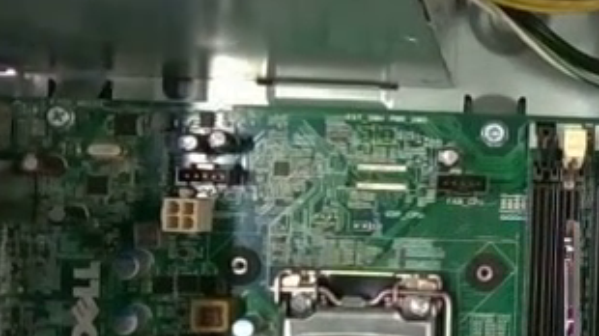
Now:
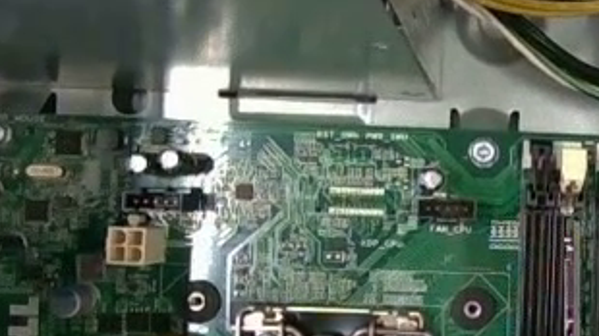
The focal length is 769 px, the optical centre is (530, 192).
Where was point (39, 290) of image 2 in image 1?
[100, 255]
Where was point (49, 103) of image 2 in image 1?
[105, 89]
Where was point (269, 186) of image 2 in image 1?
[304, 163]
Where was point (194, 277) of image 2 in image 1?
[237, 243]
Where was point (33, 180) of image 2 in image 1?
[94, 158]
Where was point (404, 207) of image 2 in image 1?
[424, 182]
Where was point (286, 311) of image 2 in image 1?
[320, 274]
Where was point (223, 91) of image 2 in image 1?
[260, 79]
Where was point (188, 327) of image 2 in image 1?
[232, 288]
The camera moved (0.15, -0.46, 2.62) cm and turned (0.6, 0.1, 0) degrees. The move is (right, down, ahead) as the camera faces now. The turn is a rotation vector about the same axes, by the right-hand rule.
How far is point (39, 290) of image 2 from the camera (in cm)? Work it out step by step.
In image 1: (100, 255)
Lens distortion: too large to triangulate
Depth ~ 20.6 cm
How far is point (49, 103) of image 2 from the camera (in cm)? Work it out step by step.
In image 1: (105, 89)
Lens distortion: too large to triangulate
Depth ~ 21.3 cm
